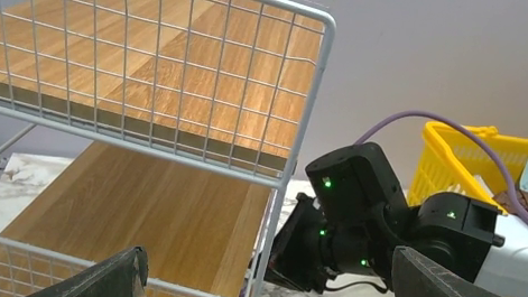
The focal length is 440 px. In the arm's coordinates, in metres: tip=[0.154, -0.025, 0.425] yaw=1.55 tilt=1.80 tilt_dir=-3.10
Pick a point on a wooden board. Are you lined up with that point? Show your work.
Wooden board: pixel (205, 121)
Spot straight below the gripper: (266, 262)
Gap right in the image ≈ -0.035 m
Gap up in the image ≈ 0.084 m
Image right, in the arm's axes = (cos(yaw), sin(yaw)) = (cos(1.55), sin(1.55)) = (0.021, 1.000)
Image up, in the arm's axes = (-sin(yaw), cos(yaw)) = (-1.000, 0.021)
Move = gap right × image right + gap up × image up = -0.035 × (0.021, 1.000) + 0.084 × (-1.000, 0.021) = (-0.085, -0.033) m
Target = tip + move = (0.154, -0.025) + (-0.085, -0.033) = (0.069, -0.058) m
Distance to move = √((-0.085)² + (-0.033)²) = 0.091 m
Lined up (within 0.02 m)? 0.091 ≥ 0.02, so no
